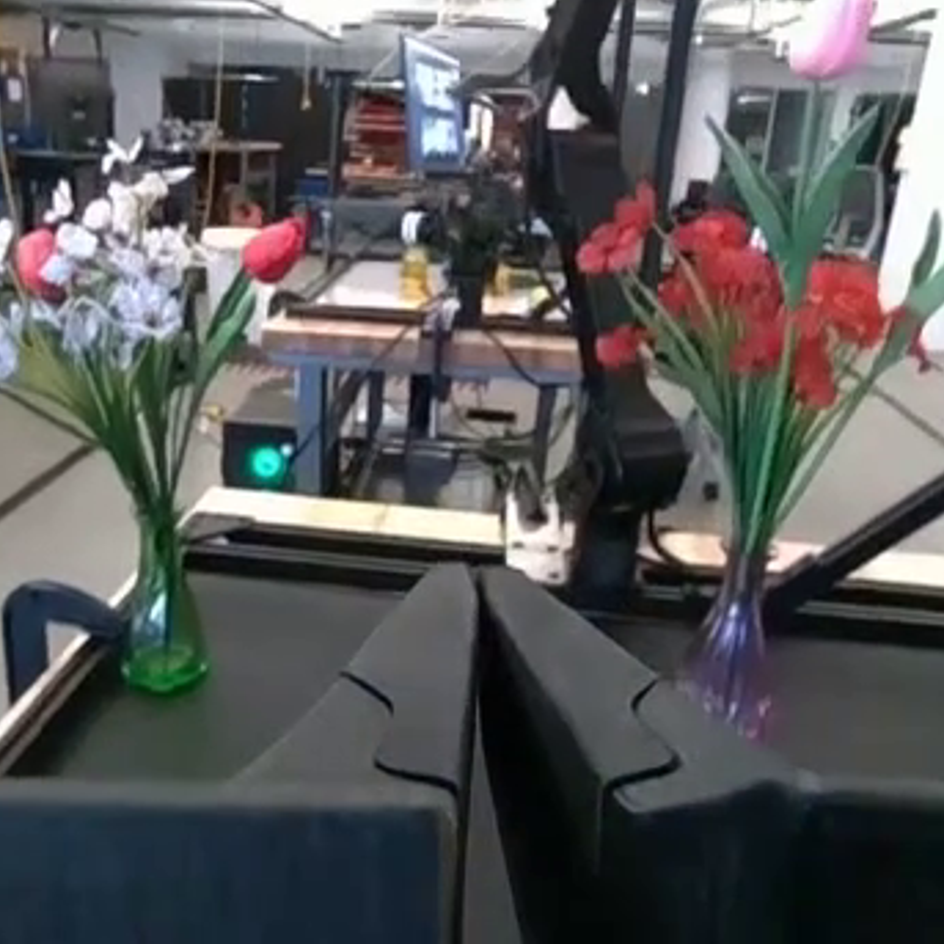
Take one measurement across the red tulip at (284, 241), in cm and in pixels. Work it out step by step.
Physical size ≈ 4.7 cm
Opposite edges: (251, 275), (303, 223)
Apparent size = sqrt((303 - 251)^2 + (275 - 223)^2) = 74 px
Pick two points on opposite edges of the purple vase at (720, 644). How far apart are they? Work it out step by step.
Physical size ≈ 4.4 cm
Opposite edges: (690, 646), (764, 643)
Apparent size = sqrt((764 - 690)^2 + (646 - 643)^2) = 74 px
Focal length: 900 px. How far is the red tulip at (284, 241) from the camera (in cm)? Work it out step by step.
Distance = focal length * physical size / apparent size = 900 * 4.7 / 74 = 57.2 cm
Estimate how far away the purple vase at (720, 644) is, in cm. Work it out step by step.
Distance = focal length * physical size / apparent size = 900 * 4.4 / 74 = 53.5 cm
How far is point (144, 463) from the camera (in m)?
0.570
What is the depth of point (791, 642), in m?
0.705
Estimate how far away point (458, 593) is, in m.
0.094
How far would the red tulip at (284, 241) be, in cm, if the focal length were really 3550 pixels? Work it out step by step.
Distance = focal length * physical size / apparent size = 3550 * 4.7 / 74 = 225.5 cm
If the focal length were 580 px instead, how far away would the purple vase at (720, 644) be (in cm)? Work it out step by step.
Distance = focal length * physical size / apparent size = 580 * 4.4 / 74 = 34.5 cm
